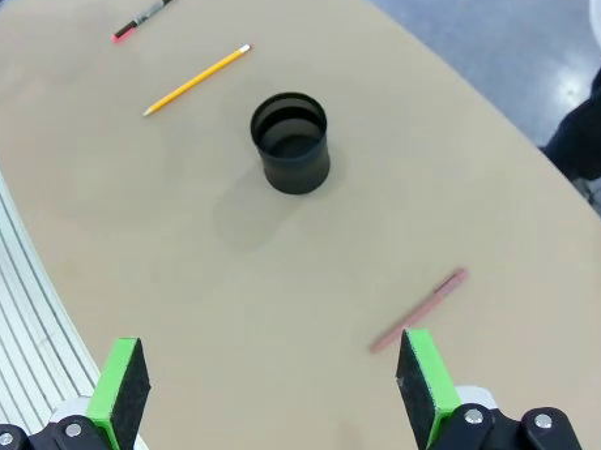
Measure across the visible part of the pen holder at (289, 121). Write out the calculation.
True span ≈ 11.7 cm
Opposite edges: (285, 92), (294, 193)
Apparent span = √((294 - 285)² + (193 - 92)²) = 101 px
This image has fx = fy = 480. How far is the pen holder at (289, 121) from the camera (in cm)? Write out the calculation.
Distance from the camera = focal length · true span / apparent span = 480 · 11.7 / 101 = 55.6 cm
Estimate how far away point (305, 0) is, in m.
0.672
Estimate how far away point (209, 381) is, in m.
0.512
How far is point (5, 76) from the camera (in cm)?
73.2
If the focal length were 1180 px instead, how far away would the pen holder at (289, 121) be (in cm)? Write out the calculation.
Distance from the camera = focal length · true span / apparent span = 1180 · 11.7 / 101 = 136.7 cm
